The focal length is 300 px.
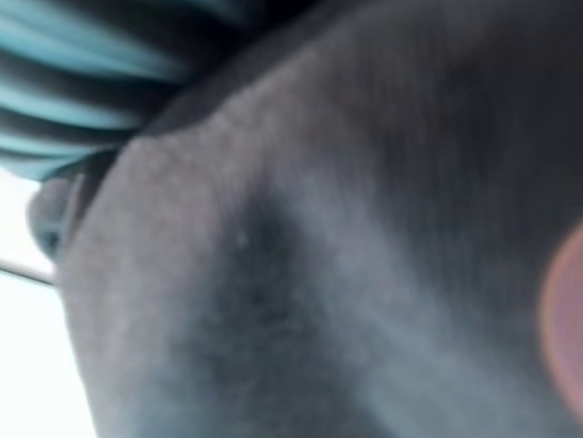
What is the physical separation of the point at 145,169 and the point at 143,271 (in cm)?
2.1

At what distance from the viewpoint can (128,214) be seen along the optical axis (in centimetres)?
6.1

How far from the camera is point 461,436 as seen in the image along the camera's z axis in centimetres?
4.9

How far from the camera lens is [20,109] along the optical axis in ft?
0.200

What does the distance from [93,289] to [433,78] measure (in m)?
0.076

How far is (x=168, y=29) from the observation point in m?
0.055

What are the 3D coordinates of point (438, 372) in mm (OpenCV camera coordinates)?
(23, 25, 49)

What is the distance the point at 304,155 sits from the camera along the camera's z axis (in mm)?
48

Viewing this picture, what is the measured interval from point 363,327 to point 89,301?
0.060m

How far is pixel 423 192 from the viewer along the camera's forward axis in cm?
4.5

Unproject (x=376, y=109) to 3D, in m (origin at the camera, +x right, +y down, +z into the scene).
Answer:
(0.013, -0.016, 0.046)

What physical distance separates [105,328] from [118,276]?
0.012 m

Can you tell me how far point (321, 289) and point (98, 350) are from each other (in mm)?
52

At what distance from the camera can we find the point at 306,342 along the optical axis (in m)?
0.054

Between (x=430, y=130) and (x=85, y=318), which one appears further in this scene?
(x=85, y=318)

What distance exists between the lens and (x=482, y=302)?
1.77 inches

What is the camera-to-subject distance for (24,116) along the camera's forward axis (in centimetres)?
6.3

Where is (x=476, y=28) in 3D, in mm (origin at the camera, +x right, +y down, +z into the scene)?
(25, -26, 43)
